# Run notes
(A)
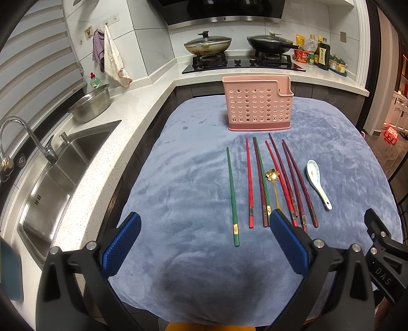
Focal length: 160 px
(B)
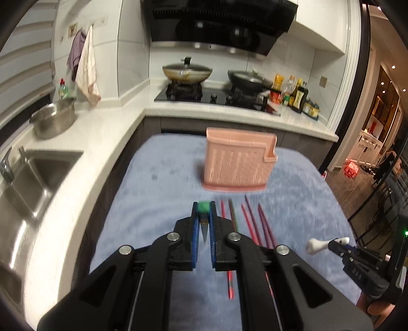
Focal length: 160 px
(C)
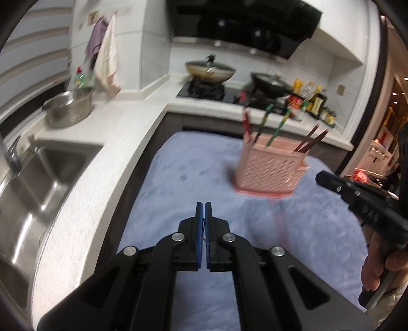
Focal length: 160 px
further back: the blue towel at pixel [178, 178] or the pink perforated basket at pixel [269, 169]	the blue towel
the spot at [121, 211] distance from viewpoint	35.2 centimeters
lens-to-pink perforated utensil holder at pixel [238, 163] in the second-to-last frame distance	36.2 centimeters
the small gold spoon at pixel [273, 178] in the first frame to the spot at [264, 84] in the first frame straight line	22.1 centimeters
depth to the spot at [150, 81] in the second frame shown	111.4 centimeters
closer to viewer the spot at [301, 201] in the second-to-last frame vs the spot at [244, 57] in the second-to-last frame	the spot at [301, 201] in the second-to-last frame
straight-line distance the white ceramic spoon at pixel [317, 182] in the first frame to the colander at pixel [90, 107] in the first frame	90.9 centimeters
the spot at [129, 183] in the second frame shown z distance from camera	40.2 centimeters
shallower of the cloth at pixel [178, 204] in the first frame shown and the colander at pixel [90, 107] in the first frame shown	the cloth
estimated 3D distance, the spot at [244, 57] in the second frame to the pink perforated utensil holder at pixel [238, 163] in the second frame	111.4 centimeters
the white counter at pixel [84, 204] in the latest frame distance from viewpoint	24.4 centimeters
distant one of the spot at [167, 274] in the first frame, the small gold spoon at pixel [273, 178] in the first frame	the small gold spoon at pixel [273, 178] in the first frame
